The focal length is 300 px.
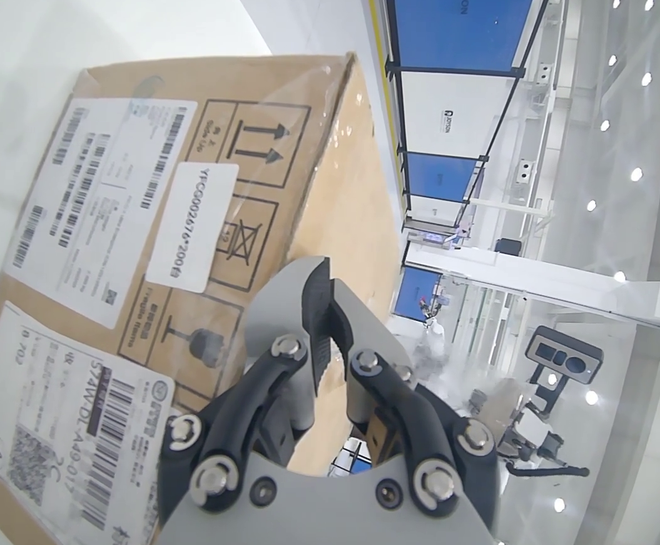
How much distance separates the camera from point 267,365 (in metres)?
0.081

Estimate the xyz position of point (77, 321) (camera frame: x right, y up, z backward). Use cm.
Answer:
(-10.4, -2.0, -11.6)

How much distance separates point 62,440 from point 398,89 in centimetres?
345.3

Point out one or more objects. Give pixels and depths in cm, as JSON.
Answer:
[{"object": "box", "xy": [347, 216], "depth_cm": 14.8}]

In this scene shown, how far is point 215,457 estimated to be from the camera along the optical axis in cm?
6.0

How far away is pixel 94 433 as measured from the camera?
0.337 feet

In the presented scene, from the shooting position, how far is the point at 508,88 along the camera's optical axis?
252.6 cm

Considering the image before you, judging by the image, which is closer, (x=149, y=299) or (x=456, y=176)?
(x=149, y=299)

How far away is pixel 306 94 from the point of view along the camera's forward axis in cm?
11.0

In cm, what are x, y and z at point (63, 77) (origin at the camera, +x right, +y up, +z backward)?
(-14.3, 10.5, -15.0)

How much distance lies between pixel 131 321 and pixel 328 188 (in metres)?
0.091

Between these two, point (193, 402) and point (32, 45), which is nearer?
point (193, 402)

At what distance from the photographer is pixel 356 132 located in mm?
129

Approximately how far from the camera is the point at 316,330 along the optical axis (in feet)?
0.351

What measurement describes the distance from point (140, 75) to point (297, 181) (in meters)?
0.107

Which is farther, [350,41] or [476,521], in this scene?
[350,41]

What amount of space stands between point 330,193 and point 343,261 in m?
0.045

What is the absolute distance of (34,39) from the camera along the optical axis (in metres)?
0.133
